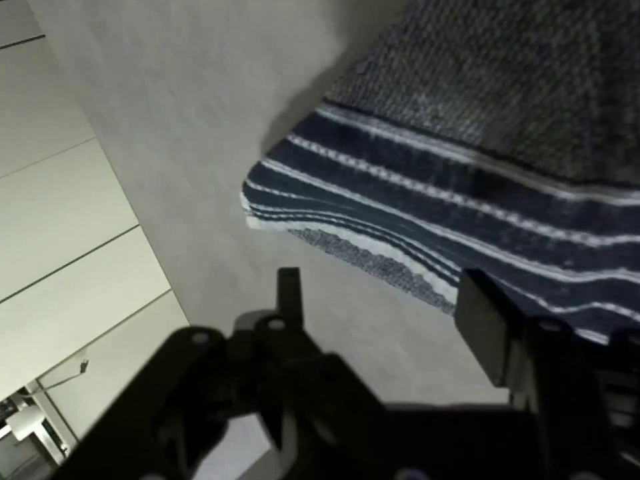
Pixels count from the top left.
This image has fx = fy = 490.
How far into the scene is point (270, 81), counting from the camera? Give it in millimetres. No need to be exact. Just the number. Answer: 323
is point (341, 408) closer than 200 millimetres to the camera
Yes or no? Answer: yes
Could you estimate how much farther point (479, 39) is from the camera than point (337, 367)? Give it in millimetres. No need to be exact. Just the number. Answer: 111
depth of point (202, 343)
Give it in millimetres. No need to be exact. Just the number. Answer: 113
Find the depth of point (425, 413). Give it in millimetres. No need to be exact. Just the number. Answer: 97
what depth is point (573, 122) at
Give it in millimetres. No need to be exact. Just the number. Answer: 196
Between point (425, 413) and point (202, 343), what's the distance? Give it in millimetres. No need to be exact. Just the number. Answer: 52
